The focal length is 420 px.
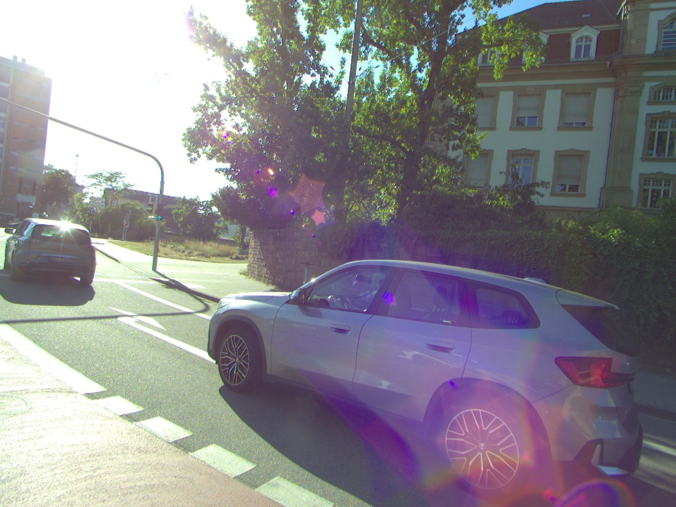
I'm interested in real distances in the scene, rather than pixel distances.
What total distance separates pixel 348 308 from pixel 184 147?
12.7m

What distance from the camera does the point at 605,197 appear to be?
27.0m

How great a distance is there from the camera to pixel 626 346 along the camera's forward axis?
2.90 metres

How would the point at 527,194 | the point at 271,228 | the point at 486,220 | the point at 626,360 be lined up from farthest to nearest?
the point at 271,228, the point at 527,194, the point at 486,220, the point at 626,360

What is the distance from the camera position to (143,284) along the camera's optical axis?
14.4 meters

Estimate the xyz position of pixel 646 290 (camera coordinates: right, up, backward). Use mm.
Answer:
(6010, -690, -8151)

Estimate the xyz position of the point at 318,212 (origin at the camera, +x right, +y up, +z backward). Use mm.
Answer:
(-798, 1563, -16770)

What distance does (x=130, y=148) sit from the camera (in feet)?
61.3

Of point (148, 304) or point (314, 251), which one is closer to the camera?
point (148, 304)

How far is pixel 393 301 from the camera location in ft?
12.1

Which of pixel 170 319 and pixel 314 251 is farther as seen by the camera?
pixel 314 251

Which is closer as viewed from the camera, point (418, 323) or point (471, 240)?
point (418, 323)

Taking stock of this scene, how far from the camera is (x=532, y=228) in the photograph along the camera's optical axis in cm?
1154

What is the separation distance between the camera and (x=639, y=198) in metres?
26.3

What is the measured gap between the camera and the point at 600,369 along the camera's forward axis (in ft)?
9.08

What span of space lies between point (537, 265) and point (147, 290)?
1088cm

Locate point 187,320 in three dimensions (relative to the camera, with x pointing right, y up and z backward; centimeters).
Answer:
(-314, -135, -866)

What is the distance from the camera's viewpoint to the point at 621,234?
8.43 meters

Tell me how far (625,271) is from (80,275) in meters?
12.8

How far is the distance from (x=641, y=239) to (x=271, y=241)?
44.7 ft

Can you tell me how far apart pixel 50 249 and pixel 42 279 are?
2062 mm

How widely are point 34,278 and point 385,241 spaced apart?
33.9 feet

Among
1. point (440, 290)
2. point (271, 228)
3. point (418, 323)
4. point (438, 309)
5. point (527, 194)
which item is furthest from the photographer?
point (271, 228)
